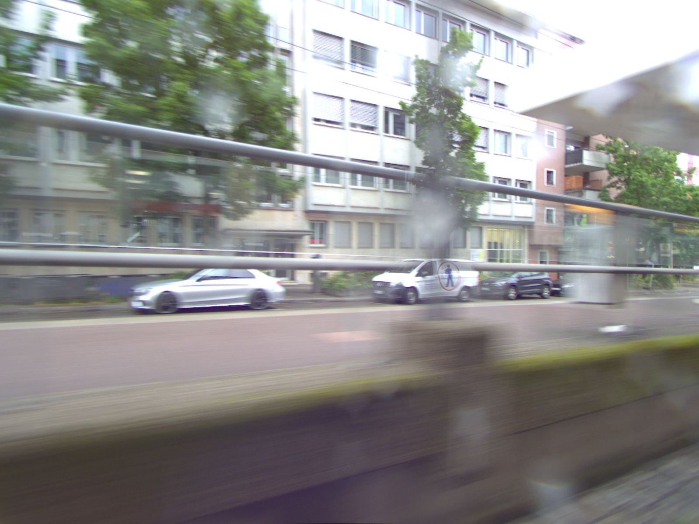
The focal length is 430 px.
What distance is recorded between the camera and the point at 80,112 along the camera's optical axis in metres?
1.30

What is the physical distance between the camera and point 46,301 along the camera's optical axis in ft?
42.8

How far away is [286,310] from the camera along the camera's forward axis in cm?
382

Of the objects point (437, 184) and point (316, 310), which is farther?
point (316, 310)

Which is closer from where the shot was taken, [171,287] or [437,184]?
[437,184]

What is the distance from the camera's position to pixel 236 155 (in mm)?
1596

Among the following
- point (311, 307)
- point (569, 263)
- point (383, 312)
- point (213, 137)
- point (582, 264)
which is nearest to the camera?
point (213, 137)

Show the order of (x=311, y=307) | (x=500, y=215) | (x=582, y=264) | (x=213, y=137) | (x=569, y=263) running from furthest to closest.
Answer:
(x=500, y=215), (x=311, y=307), (x=569, y=263), (x=582, y=264), (x=213, y=137)

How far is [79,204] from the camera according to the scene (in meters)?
1.39

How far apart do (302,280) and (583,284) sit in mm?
20006

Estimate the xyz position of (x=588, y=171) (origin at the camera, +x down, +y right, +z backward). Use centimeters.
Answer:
(-704, 1944, -3518)

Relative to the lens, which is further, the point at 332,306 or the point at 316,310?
the point at 332,306

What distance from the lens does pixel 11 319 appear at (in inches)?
118

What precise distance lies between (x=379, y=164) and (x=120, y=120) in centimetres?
108

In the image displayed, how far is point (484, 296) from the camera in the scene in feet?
7.73

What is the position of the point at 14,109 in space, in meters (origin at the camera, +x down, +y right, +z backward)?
(-0.44, -1.02, -1.30)

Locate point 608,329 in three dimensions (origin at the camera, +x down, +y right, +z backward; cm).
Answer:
(50, 203, -338)

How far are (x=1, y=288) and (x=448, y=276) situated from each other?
14937 mm

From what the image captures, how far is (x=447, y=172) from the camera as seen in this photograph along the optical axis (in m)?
2.14

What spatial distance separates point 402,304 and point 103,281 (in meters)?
12.6

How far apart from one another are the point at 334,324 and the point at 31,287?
13465mm

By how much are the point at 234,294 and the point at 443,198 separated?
12.2m

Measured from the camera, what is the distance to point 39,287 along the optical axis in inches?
510
